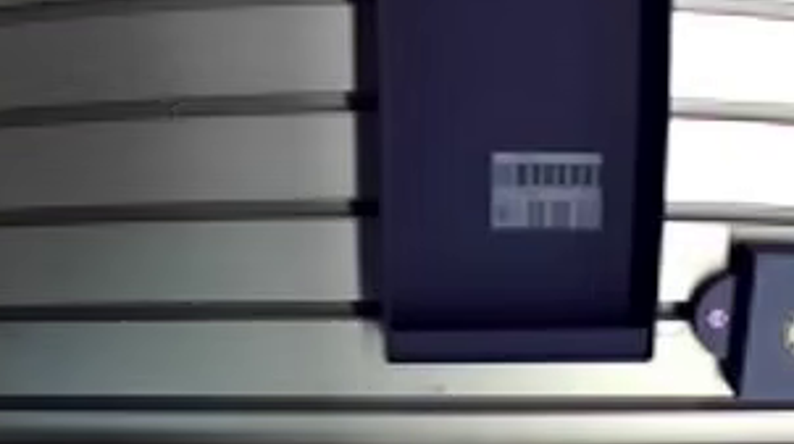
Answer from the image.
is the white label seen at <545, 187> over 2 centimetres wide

Yes

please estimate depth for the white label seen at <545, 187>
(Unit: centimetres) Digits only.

45.0

